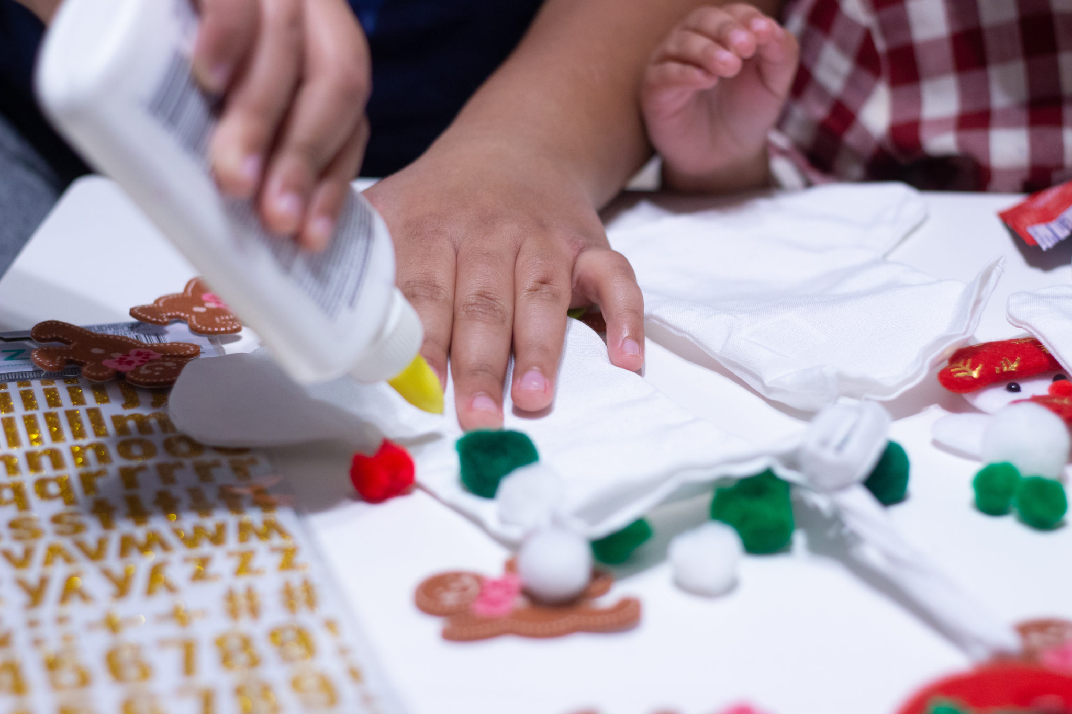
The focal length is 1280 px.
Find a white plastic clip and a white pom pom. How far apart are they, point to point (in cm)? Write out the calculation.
White plastic clip: pixel (844, 444), depth ~ 29.2 cm
White pom pom: pixel (706, 559), depth ~ 28.2 cm
Gap in the image plane ~ 4.1 cm
Depth gap = 29.2 - 28.2 = 1.0 cm
Total distance = sqrt(gap in the image plane**2 + depth gap**2) = sqrt(4.1**2 + 1.0**2) = 4.2 cm
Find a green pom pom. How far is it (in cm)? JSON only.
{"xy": [757, 512], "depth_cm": 29.1}
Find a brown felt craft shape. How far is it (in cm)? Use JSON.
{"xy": [523, 611], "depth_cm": 28.0}
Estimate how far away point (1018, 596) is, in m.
0.285
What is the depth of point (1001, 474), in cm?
30.6
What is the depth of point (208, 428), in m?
0.331
